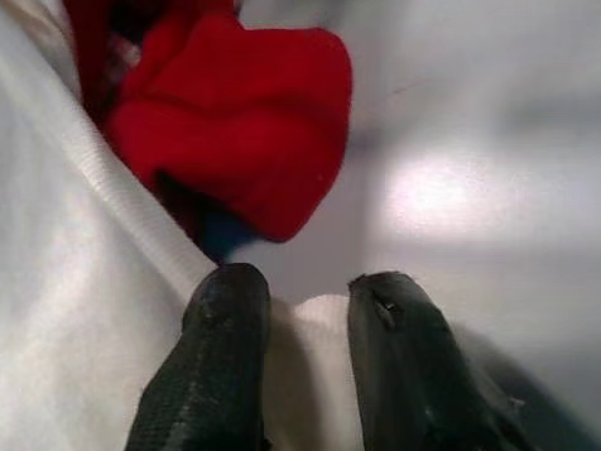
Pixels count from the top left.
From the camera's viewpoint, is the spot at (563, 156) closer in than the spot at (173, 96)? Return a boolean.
True

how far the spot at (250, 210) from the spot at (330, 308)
Around 46 mm.

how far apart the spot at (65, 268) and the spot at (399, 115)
Around 101 mm.

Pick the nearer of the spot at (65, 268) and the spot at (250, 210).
The spot at (65, 268).

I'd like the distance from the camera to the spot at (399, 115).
Around 152 mm.

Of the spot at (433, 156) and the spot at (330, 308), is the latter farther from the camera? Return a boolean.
False

